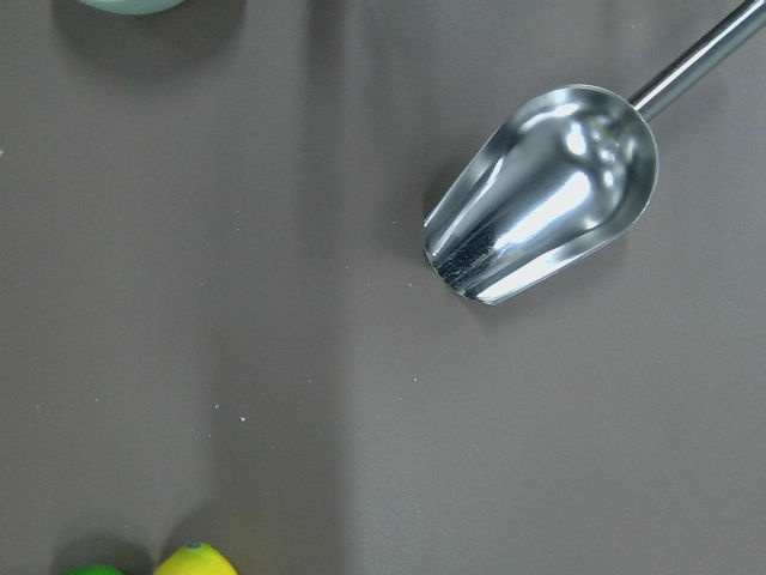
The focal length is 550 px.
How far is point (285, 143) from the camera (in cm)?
37.6
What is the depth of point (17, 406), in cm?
37.7
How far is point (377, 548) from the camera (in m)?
0.370
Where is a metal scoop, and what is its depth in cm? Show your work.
Location: (563, 179)
Endpoints: (571, 85), (643, 209)
Apparent size = √((643 - 571)² + (209 - 85)²) = 143 px
Physical size ≈ 8.7 cm
Depth = focal length × physical size / apparent size = 550 × 8.7 / 143 = 33.5 cm
